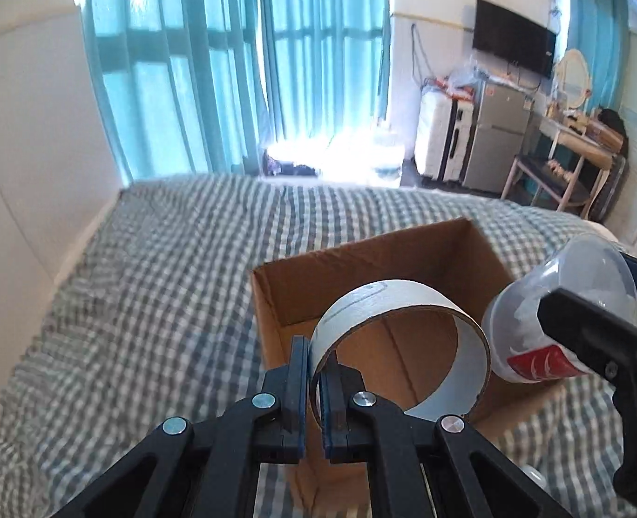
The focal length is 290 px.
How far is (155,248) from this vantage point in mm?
369

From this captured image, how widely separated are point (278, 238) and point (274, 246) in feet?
0.056

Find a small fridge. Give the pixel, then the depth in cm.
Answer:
[493, 139], 152.1 cm

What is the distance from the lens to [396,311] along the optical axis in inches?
3.84

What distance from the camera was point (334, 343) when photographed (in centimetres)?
9.6

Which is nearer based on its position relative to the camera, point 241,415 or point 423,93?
point 241,415

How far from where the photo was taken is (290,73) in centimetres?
182.7

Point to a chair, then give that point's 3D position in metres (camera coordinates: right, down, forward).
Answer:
[544, 176], at (1.266, -0.479, 1.190)

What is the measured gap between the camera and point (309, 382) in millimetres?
94

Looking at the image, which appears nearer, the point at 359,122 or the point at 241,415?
the point at 241,415

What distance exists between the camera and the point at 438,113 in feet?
4.892

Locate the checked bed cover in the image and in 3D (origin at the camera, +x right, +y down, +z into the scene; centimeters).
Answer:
(144,279), at (-22.8, 2.4, 32.5)

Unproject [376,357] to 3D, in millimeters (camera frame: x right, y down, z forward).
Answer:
(60, 102, 281)

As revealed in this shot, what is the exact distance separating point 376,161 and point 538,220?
4.127 ft

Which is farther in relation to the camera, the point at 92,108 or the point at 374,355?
the point at 92,108

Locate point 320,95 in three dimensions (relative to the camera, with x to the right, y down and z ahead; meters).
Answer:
(0.025, -1.258, 1.956)

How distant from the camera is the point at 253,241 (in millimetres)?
404

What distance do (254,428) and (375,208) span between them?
416mm

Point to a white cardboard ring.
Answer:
[470,349]

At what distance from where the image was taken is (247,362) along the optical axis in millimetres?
278

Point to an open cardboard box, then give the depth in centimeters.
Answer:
(367, 260), 26.0 centimeters

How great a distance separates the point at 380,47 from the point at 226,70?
1.176 meters

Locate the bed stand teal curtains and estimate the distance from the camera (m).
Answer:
(227, 69), 1.230 m
